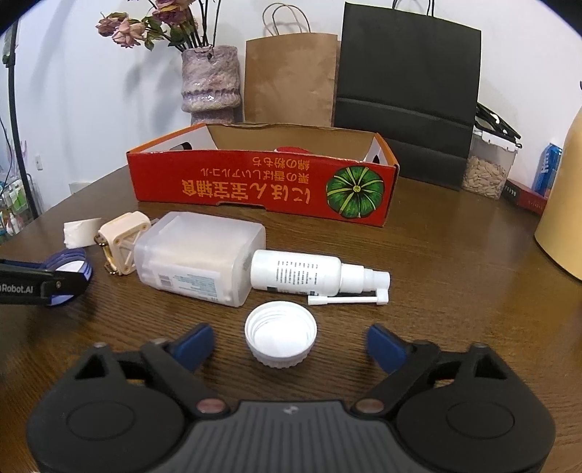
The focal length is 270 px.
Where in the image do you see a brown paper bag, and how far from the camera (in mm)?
[291,76], 440 mm

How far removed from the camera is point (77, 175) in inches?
34.20

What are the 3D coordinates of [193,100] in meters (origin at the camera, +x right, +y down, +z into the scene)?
(-0.203, -0.335, 0.457)

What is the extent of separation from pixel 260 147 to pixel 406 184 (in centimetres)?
27.1

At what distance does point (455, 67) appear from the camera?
30.2 cm

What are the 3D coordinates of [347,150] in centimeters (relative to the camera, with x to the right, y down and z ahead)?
(9.8, -19.8, 44.2)

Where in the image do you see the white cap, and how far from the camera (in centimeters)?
(280, 334), 14.8 centimeters

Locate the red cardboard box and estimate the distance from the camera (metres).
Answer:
(262, 185), 0.278 metres

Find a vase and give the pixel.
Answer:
(211, 84)

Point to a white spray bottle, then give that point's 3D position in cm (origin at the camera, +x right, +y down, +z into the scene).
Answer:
[309,274], at (1.1, 0.8, 17.7)

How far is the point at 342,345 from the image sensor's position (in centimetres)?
15.9

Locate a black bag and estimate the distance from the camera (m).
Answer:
(407,87), 0.358 m

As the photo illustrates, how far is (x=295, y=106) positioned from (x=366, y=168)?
0.315 meters

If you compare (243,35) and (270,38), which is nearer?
(270,38)

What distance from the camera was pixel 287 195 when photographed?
0.921 feet

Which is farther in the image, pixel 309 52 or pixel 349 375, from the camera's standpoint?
pixel 309 52

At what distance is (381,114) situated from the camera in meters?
0.399

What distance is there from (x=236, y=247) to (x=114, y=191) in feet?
1.107

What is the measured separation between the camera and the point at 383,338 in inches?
4.64

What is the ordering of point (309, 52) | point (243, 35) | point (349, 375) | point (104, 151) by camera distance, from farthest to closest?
point (104, 151), point (243, 35), point (309, 52), point (349, 375)

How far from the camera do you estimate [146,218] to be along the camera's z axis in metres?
0.204

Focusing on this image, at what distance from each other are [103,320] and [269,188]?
0.671ft

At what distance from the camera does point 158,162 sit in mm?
280
